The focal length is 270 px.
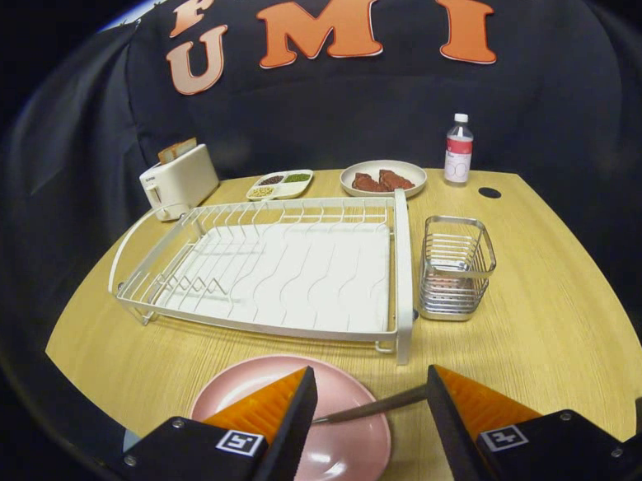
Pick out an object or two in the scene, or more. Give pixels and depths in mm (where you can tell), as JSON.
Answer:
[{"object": "divided tray", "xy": [278, 186], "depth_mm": 640}, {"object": "light wooden table", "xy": [558, 327], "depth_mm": 208}, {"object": "white toaster", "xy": [177, 182], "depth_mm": 567}, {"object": "metal spoon", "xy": [371, 406], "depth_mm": 189}, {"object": "pink plate", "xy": [347, 449], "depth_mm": 160}, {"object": "white wire dish rack", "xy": [277, 273]}]

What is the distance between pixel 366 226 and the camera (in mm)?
445

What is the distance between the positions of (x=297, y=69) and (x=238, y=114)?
24.4 cm

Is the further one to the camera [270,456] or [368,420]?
[368,420]

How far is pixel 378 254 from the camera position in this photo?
14.99 inches

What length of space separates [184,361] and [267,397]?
24.1 centimetres

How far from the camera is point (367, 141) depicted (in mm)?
707

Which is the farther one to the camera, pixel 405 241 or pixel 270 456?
pixel 405 241

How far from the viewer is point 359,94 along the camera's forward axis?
24.36 inches

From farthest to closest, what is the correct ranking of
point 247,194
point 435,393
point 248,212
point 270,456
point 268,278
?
point 247,194 → point 248,212 → point 268,278 → point 435,393 → point 270,456

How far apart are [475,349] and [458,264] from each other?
5.37 inches

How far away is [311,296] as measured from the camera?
1.107 ft

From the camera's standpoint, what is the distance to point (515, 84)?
45.2 centimetres

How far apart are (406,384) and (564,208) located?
86.1 cm

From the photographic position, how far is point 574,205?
0.58 meters

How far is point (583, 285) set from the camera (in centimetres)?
24.2

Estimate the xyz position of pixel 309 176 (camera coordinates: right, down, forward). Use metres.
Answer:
(-0.033, -0.185, 0.667)

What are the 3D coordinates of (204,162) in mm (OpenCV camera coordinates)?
(-323, -245, 663)
